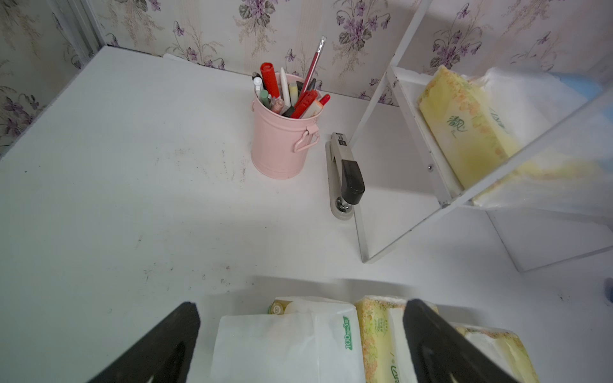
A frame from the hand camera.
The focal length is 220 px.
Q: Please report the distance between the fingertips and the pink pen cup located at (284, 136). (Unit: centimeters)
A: approximately 21.9 cm
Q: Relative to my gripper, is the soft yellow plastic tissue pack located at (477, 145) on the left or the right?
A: right
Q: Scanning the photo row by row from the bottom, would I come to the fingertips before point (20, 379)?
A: no
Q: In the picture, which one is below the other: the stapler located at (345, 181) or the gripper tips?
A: the gripper tips
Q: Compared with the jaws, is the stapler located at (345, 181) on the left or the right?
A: right
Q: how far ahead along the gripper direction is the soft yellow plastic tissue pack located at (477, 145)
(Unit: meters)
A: approximately 0.101 m
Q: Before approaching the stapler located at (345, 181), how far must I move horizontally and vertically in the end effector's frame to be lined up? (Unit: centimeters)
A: right 6.1 cm and down 4.1 cm
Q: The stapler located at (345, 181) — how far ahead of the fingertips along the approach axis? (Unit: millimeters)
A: approximately 215 mm
